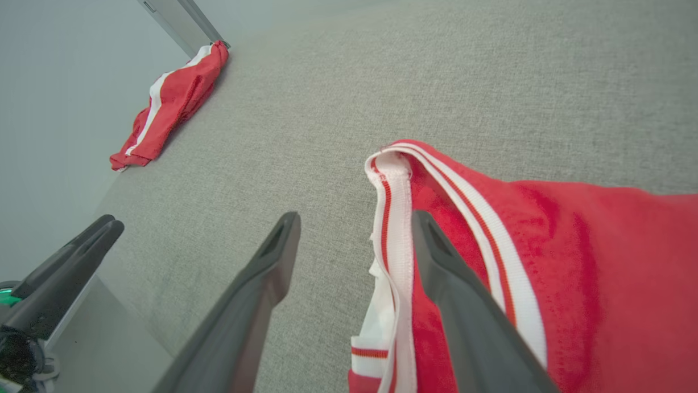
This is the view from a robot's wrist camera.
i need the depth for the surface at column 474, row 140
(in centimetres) 19.0 centimetres
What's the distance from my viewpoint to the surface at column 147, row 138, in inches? 16.3 inches
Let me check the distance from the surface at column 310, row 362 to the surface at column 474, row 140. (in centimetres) 18.0 centimetres
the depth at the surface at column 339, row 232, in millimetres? 202 millimetres
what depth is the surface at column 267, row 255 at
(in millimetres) 83 millimetres
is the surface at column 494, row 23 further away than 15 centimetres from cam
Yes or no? yes
